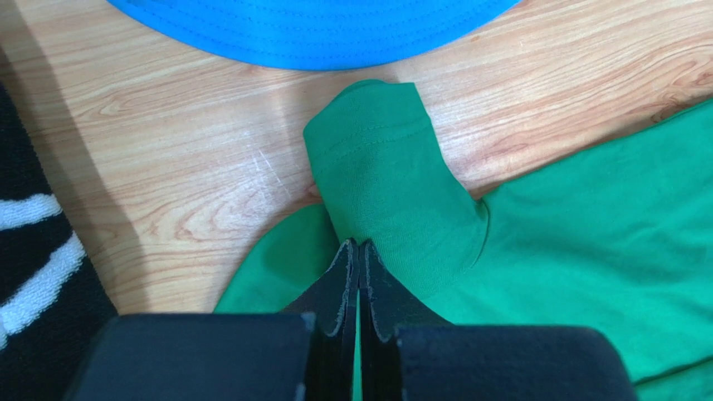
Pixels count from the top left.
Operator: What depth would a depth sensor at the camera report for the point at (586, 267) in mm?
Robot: 231 mm.
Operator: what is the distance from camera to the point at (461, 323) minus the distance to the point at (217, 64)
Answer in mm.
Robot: 60 mm.
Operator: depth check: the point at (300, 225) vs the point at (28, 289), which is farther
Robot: The point at (300, 225).
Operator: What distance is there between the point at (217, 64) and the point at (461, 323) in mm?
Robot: 209 mm.
